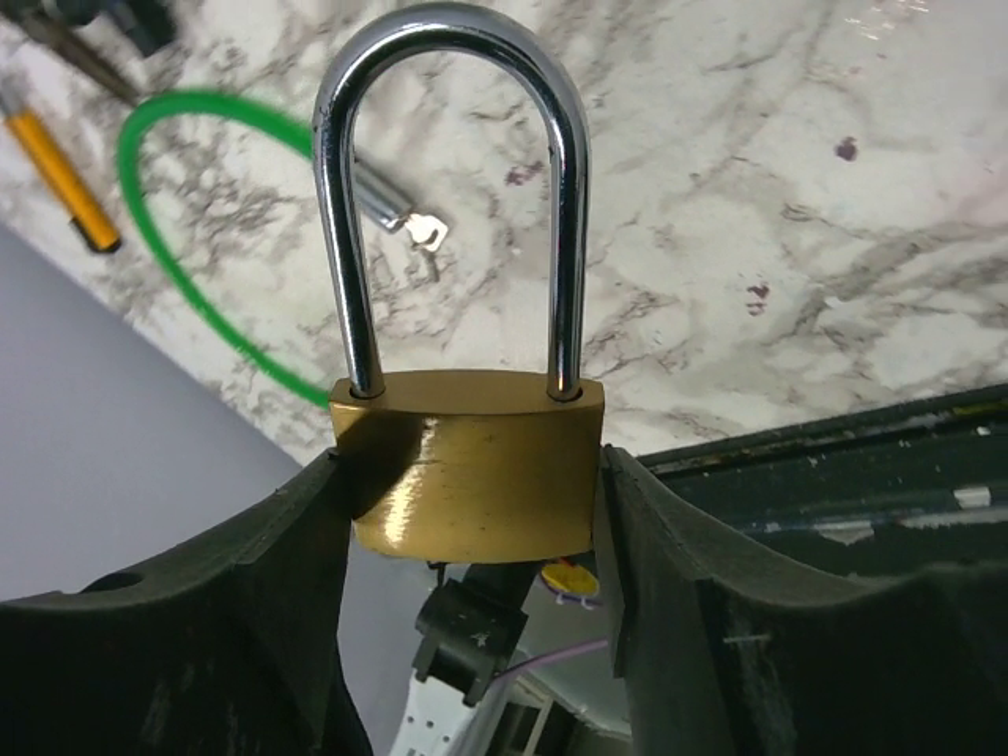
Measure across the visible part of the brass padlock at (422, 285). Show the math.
Real size ≈ 4.7 cm
Edge pixels: (336, 290), (583, 276)
Size in the image = √((583 − 336)² + (290 − 276)²) = 247 px
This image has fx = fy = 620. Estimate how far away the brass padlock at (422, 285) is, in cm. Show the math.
Depth = focal length × real size ÷ size in the image = 620 × 4.7 ÷ 247 = 11.8 cm
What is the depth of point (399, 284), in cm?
41.7
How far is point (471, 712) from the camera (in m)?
0.519
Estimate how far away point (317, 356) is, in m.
0.535
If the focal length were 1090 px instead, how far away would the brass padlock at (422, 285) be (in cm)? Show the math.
Depth = focal length × real size ÷ size in the image = 1090 × 4.7 ÷ 247 = 20.7 cm
